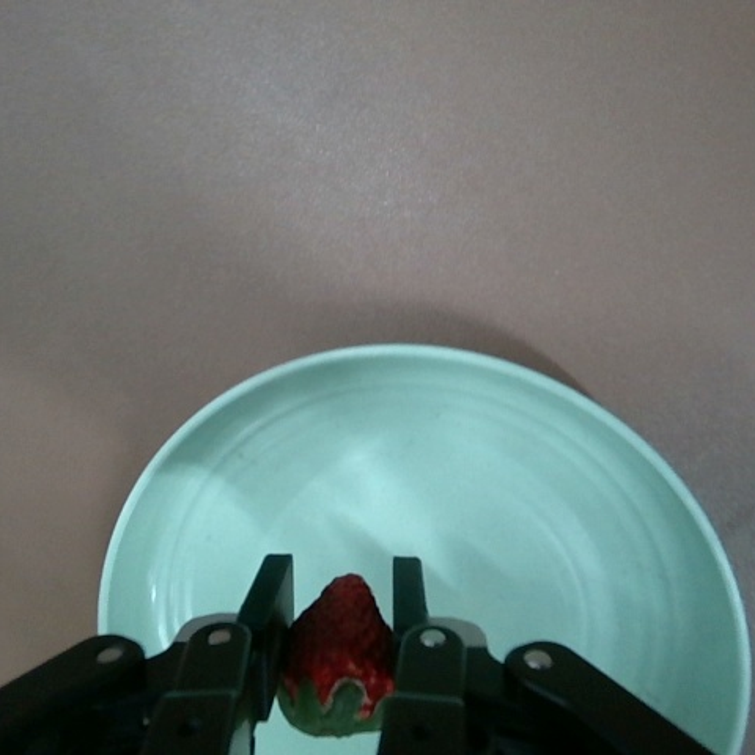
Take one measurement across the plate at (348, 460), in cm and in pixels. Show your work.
True size ≈ 17.5 cm
Edge pixels: (142, 474), (731, 575)
Apparent size = sqrt((731 - 142)^2 + (575 - 474)^2) = 598 px
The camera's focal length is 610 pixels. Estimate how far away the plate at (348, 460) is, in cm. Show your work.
Distance = focal length * true size / apparent size = 610 * 17.5 / 598 = 17.9 cm
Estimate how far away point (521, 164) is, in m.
0.184
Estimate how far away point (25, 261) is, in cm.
21.1
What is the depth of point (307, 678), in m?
0.135
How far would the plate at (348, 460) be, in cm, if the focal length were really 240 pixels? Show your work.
Distance = focal length * true size / apparent size = 240 * 17.5 / 598 = 7.0 cm
